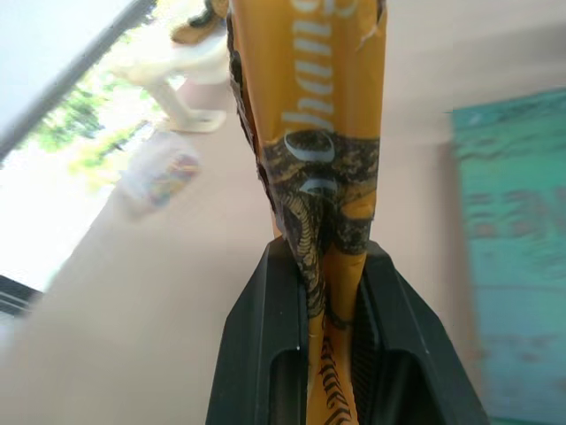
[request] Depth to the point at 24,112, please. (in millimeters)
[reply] About 587 millimetres.
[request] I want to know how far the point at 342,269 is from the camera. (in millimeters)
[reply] About 65 millimetres.
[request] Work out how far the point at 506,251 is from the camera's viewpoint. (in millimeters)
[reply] About 220 millimetres.
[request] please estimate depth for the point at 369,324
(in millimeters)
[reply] About 62 millimetres.
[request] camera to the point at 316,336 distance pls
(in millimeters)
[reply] About 71 millimetres.
